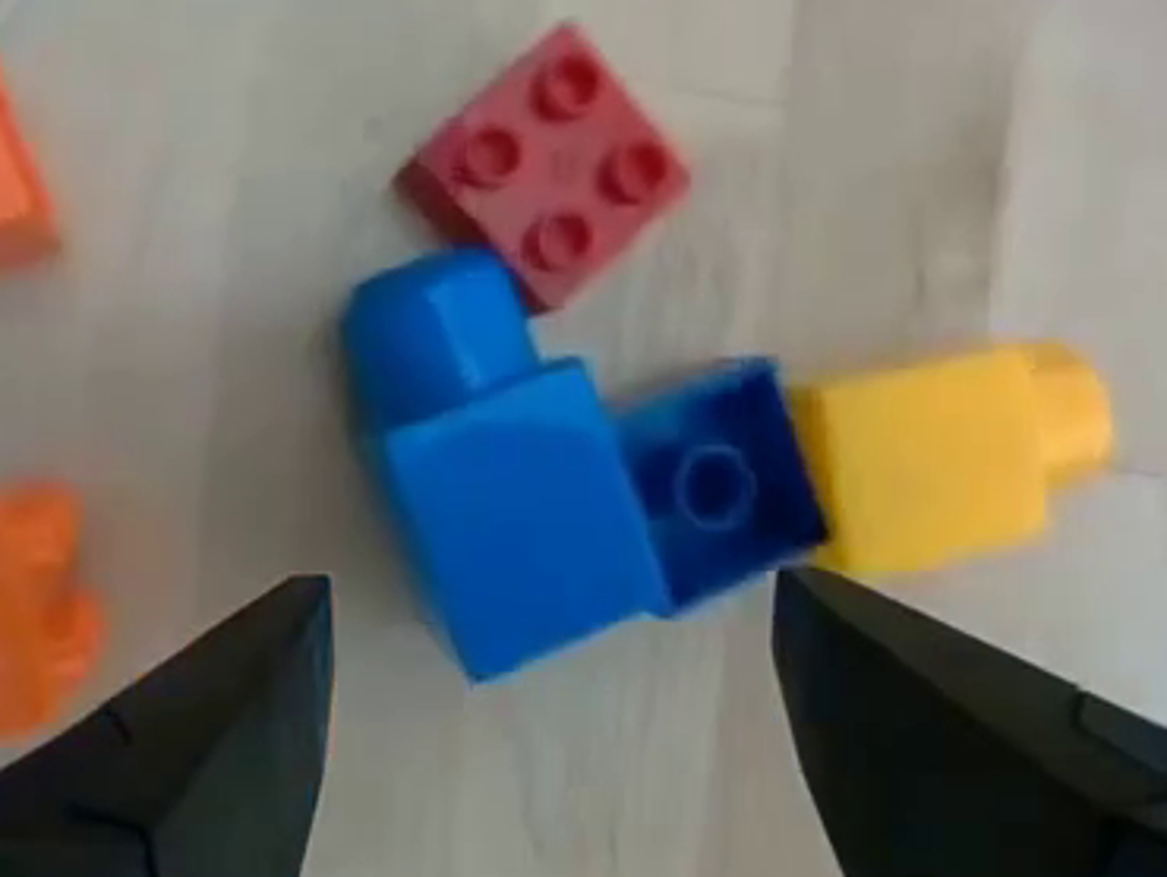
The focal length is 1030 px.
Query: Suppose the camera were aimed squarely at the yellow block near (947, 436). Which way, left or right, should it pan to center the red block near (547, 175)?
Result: Left.
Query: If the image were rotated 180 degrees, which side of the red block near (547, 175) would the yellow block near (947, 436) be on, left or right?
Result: Left.
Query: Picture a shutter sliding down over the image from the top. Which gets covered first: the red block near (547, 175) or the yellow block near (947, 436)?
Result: The red block.
